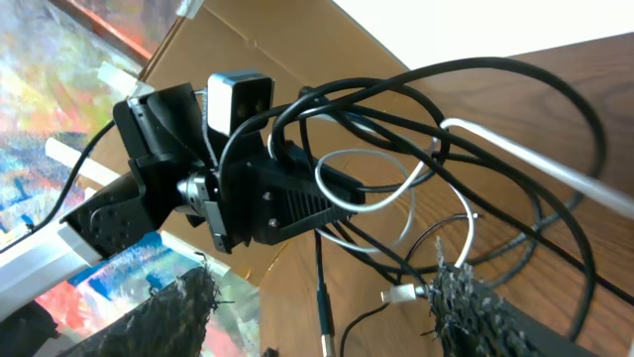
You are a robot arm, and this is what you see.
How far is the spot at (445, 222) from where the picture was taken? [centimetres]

~47.2 centimetres

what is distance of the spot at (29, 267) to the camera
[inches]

~11.5 inches

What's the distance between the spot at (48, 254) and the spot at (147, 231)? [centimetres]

~9.7 centimetres

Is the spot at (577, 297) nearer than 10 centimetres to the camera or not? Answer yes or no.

No

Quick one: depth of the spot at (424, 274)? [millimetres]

~447 millimetres

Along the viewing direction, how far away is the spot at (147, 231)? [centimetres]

~28.5 centimetres

